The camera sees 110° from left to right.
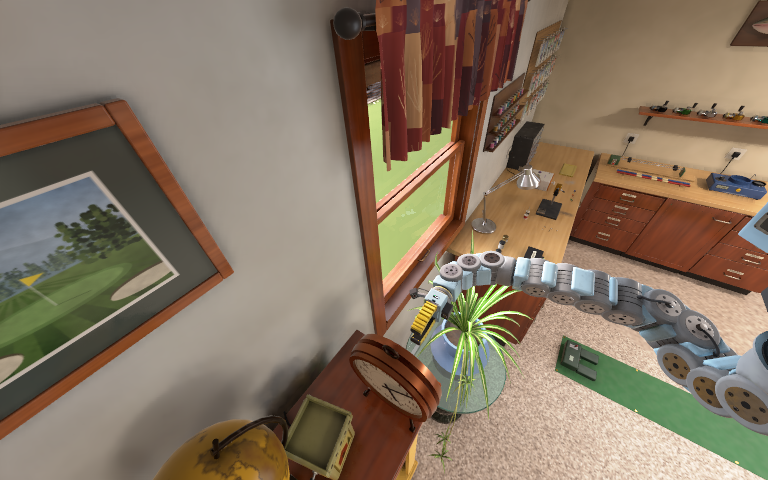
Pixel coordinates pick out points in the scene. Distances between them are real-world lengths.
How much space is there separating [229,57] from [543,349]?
241.1 centimetres

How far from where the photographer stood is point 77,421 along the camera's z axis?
1.321 feet

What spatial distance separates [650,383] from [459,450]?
54.35 inches

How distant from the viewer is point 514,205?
2.10 metres

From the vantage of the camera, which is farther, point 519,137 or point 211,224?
point 519,137

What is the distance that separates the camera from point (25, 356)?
32.1 centimetres

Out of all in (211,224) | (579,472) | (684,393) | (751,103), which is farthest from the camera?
(751,103)

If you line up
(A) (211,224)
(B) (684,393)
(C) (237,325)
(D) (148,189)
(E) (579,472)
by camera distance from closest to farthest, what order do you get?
(D) (148,189) → (A) (211,224) → (C) (237,325) → (E) (579,472) → (B) (684,393)

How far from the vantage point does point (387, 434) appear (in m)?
0.69

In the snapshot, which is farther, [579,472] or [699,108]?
[699,108]

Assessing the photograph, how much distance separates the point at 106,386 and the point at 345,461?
516 millimetres

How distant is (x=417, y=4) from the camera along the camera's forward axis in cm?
54.3

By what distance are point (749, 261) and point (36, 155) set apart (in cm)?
358.7

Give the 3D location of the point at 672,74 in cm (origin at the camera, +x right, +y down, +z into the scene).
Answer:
(226.6, -130.0, 213.4)

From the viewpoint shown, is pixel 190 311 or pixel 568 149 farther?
pixel 568 149

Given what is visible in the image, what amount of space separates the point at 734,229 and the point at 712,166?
632 mm

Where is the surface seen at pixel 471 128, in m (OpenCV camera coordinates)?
(0.461, -0.587, 1.431)

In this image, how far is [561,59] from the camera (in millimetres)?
2455

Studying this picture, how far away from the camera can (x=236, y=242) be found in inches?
20.24

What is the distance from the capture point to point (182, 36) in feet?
1.14

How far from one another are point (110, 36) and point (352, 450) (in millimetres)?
863

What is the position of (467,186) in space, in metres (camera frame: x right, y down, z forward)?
(0.509, -0.326, 1.658)

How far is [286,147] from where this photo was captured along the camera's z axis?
0.53 metres
